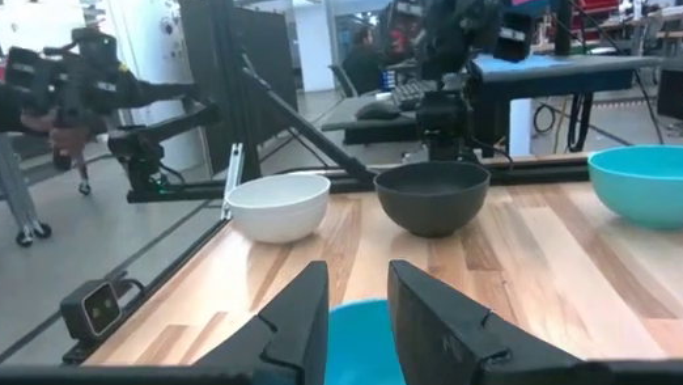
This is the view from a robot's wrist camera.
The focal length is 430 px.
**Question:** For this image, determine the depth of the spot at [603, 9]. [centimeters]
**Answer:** 592 centimeters

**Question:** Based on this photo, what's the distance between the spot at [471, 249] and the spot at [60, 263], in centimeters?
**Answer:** 290 centimeters

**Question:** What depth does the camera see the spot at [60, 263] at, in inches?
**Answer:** 103 inches

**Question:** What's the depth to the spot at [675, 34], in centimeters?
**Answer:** 501 centimeters

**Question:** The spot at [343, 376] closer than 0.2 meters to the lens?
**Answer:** no

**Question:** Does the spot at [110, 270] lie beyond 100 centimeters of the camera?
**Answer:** yes

